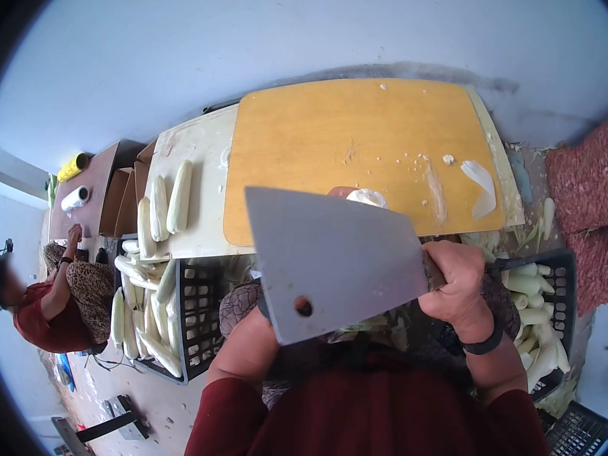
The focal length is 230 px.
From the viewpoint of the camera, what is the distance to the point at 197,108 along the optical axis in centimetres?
59.9

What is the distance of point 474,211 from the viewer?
36.6cm

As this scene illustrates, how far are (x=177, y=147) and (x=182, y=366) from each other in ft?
1.990

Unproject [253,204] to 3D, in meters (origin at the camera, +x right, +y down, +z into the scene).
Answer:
(-0.026, -0.012, 0.117)

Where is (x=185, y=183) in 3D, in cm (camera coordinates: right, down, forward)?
(-28.3, -10.2, 49.5)

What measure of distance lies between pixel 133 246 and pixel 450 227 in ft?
2.782

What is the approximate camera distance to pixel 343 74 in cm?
49.9

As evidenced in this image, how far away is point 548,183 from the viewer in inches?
20.62

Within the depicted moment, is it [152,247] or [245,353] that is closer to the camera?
[245,353]

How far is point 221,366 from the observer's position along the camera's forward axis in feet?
0.846

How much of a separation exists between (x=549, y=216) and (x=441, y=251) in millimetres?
831

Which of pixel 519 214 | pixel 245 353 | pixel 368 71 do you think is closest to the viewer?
pixel 245 353

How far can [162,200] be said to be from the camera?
0.499 metres

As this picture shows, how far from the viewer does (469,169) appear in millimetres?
383

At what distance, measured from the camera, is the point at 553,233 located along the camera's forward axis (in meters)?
0.500

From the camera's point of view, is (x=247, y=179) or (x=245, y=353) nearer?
(x=245, y=353)

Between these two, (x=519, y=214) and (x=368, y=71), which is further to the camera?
(x=368, y=71)

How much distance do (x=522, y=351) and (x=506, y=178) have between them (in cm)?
46.3

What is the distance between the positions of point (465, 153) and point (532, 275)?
0.409 meters

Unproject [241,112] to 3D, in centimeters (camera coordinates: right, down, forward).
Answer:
(-15.7, -27.7, 50.4)

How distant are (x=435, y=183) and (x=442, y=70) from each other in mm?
335

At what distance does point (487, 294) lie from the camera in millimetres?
295

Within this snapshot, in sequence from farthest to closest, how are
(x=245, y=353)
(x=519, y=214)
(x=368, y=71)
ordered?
(x=368, y=71) > (x=519, y=214) > (x=245, y=353)
